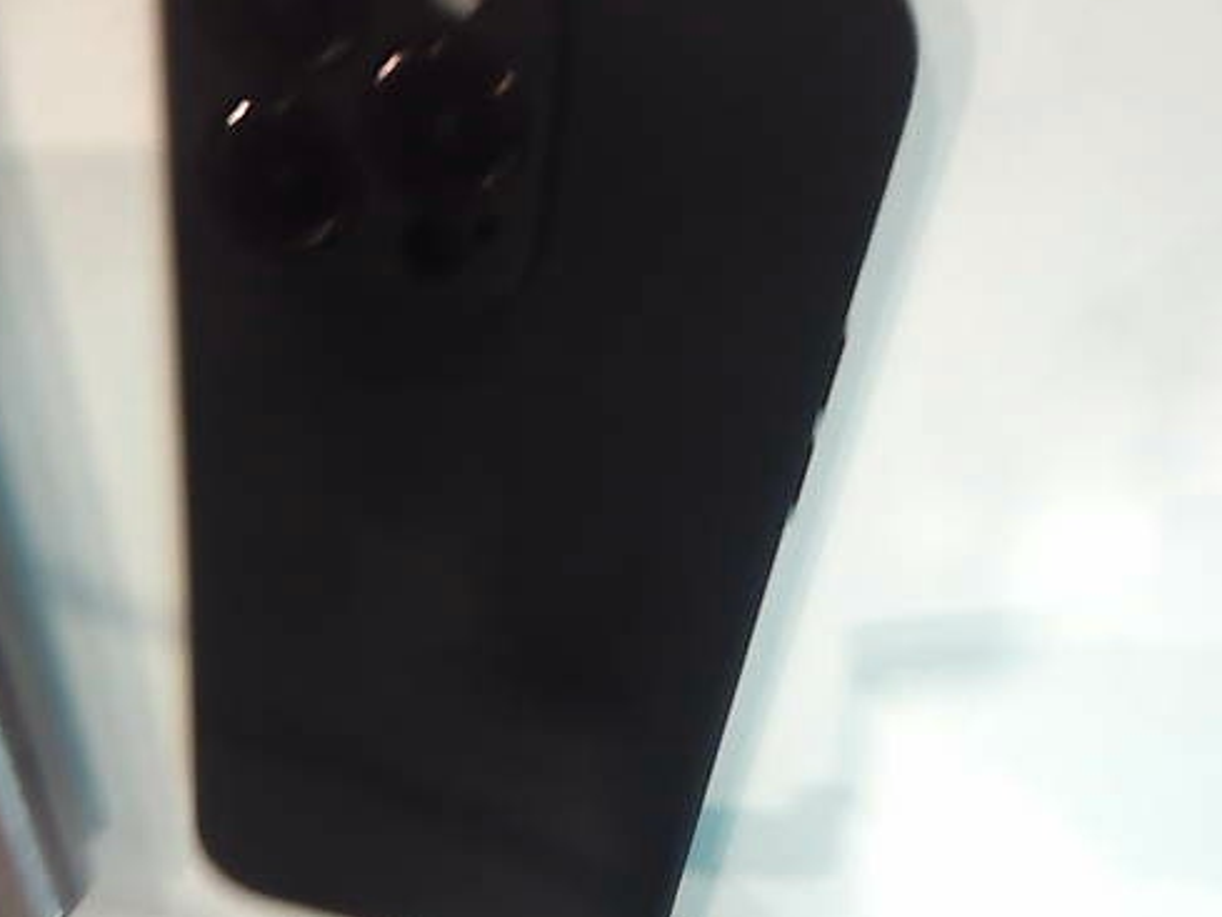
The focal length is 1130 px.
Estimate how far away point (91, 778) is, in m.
0.203
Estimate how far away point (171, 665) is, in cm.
18.9
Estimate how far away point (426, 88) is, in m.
0.124
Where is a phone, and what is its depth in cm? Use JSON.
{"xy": [528, 198], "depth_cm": 12.6}
